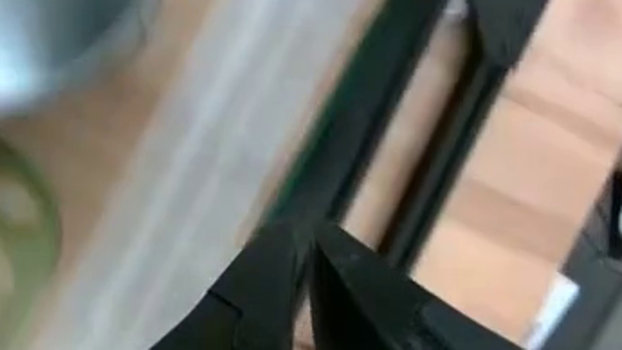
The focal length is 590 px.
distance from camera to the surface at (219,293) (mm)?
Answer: 75 mm
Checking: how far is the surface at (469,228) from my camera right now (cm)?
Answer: 41 cm
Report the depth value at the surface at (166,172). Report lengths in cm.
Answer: 20 cm
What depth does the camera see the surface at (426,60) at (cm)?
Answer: 37 cm
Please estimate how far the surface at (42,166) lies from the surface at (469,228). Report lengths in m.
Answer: 0.29 m
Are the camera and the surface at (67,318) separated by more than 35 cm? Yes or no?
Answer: no
